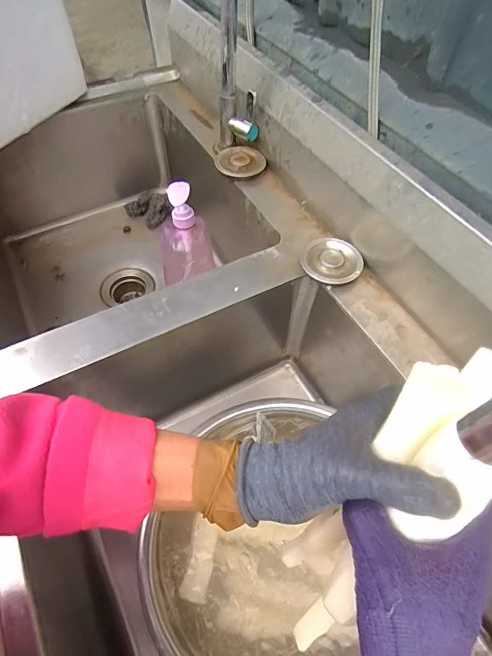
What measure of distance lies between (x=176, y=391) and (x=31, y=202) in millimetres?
548

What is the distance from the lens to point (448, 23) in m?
0.427

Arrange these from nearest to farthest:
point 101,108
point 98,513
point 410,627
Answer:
point 410,627 < point 98,513 < point 101,108

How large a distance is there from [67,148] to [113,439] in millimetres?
727

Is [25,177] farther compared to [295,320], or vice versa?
[25,177]

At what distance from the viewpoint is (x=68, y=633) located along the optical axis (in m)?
0.605

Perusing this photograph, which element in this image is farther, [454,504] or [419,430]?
[419,430]

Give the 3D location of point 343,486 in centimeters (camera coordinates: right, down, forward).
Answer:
(5.6, 9.2, 22.5)

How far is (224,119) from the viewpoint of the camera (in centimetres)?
65.3

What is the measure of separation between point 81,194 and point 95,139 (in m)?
0.150

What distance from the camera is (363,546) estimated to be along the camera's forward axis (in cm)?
21.7

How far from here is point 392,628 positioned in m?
0.194

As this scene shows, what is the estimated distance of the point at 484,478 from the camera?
0.206 metres

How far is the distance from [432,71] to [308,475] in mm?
479

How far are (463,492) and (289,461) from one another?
0.098 metres

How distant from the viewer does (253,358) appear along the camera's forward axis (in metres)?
0.675

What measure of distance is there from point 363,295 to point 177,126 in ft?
1.821

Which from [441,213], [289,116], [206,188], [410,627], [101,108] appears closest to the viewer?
[410,627]

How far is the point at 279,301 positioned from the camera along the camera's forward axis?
560mm

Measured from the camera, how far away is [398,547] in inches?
8.43

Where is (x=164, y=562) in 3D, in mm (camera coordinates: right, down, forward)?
(-99, 285, 474)

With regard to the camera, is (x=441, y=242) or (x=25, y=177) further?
(x=25, y=177)

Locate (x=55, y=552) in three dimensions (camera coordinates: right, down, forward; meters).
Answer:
(-0.315, 0.371, 0.644)
